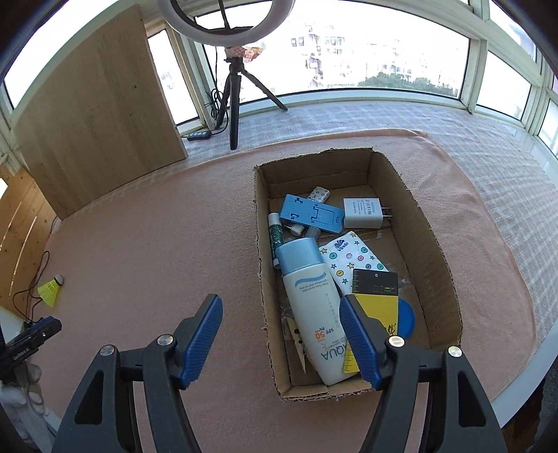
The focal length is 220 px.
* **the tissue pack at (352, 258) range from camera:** 210 millimetres
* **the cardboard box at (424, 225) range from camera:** 185 millimetres
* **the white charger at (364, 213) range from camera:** 238 millimetres
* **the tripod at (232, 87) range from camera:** 337 millimetres
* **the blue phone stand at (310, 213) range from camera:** 261 millimetres
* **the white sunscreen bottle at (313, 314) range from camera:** 180 millimetres
